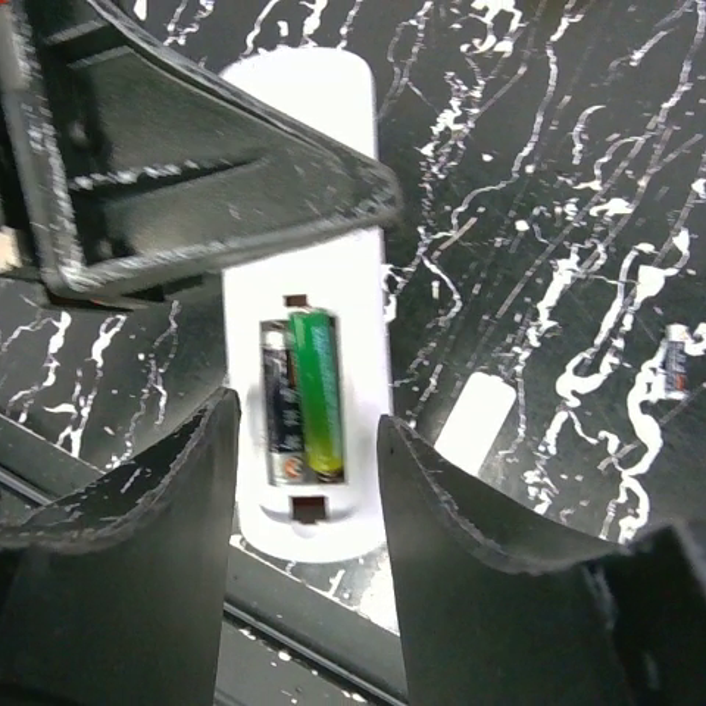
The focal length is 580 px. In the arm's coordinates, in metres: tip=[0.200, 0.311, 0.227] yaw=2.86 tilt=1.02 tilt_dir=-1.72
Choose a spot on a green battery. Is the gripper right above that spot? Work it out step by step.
Green battery: pixel (311, 324)
Where the gripper would land: (308, 434)
Error right in the picture ≈ 0.001 m
Error up in the picture ≈ 0.028 m
Picture right, in the arm's axes = (cos(yaw), sin(yaw)) = (cos(2.86), sin(2.86)) = (-0.961, 0.278)
Picture up, in the arm's axes = (-sin(yaw), cos(yaw)) = (-0.278, -0.961)
Move = error right * picture right + error up * picture up = 0.001 * (-0.961, 0.278) + 0.028 * (-0.278, -0.961) = (-0.009, -0.027) m
New position = tip + move = (0.200, 0.311) + (-0.009, -0.027) = (0.191, 0.284) m
Distance to move = sqrt((-0.009)^2 + (-0.027)^2) = 0.028 m
Lined up (within 0.02 m)? 0.028 >= 0.02, so no
